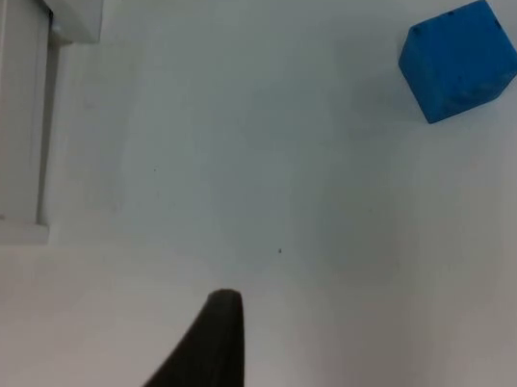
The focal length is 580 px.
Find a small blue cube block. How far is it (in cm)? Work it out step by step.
Position in the image: (460, 60)
Endpoints: (409, 84), (506, 36)
Size in pixels = sqrt((506 - 409)^2 + (84 - 36)^2) = 108 px
Actual size ≈ 6.6 cm
Distance = focal length * actual size / size in pixels = 580 * 6.6 / 108 = 35.4 cm
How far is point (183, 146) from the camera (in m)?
0.398
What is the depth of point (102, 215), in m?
0.387
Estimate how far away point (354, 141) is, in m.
0.391
